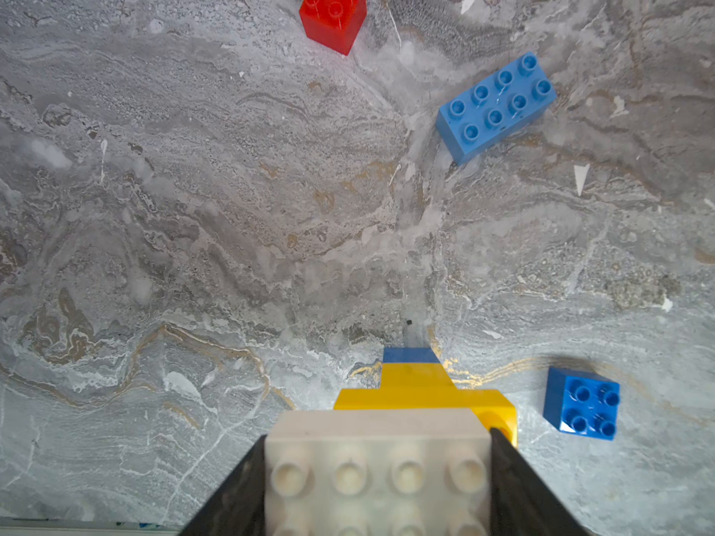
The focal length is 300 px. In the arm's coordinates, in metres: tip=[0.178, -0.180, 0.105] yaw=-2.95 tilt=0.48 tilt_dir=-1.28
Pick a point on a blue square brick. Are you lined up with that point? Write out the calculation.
Blue square brick: pixel (581, 397)
Spot straight below the gripper: (379, 444)
Offset right in the picture ≈ 0.112 m
Offset up in the picture ≈ -0.015 m (measured in the arm's xy plane; from this camera angle, the point appears above the landing spot)
Picture right, in the arm's axes = (cos(yaw), sin(yaw)) = (cos(-2.95), sin(-2.95)) = (-0.982, -0.190)
Picture up, in the arm's axes = (-sin(yaw), cos(yaw)) = (0.190, -0.982)
Move = offset right · picture right + offset up · picture up = 0.112 · (-0.982, -0.190) + (-0.015) · (0.190, -0.982) = (-0.113, -0.007) m
Goal = tip + move = (0.178, -0.180) + (-0.113, -0.007) = (0.065, -0.187) m
Distance to move = √((-0.113)² + (-0.007)²) = 0.113 m
Lined up (within 0.02 m)? 0.113 ≥ 0.02, so no
